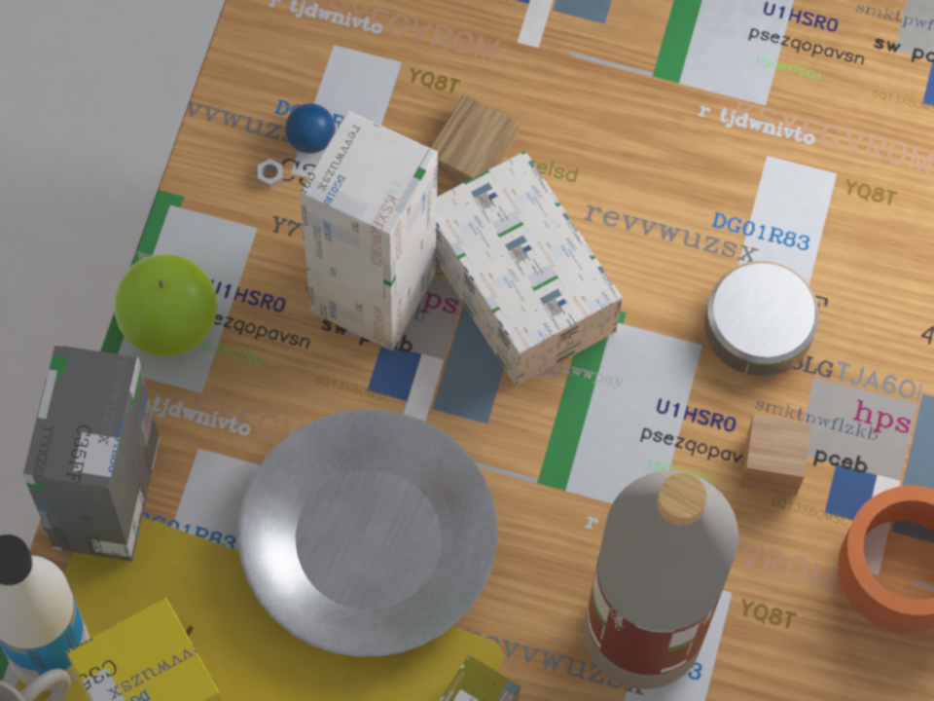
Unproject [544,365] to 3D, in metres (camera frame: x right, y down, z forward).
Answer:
(0.059, 0.011, 2.037)

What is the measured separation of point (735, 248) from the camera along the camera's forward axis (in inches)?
82.30

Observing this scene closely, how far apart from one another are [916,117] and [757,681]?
0.486 meters

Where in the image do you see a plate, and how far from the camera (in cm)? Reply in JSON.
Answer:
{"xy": [368, 533], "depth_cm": 199.3}

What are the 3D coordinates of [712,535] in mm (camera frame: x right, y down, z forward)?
(158, 119, 1722)

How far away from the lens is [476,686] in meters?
1.914

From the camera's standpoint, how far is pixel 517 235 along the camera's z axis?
2016mm

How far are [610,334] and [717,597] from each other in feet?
1.047

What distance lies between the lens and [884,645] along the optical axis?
6.474 feet

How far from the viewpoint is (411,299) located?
203.0cm

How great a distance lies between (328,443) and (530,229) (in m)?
0.222

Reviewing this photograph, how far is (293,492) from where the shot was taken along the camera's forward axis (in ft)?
6.556

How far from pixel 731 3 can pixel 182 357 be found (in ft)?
1.752

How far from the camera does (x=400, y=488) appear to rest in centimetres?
200.6

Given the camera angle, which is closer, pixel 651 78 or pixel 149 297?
pixel 149 297

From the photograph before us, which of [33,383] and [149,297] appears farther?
[33,383]

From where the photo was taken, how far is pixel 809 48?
7.079 ft

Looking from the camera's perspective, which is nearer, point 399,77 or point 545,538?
point 545,538

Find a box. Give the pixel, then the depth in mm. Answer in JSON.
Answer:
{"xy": [370, 229], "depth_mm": 1860}
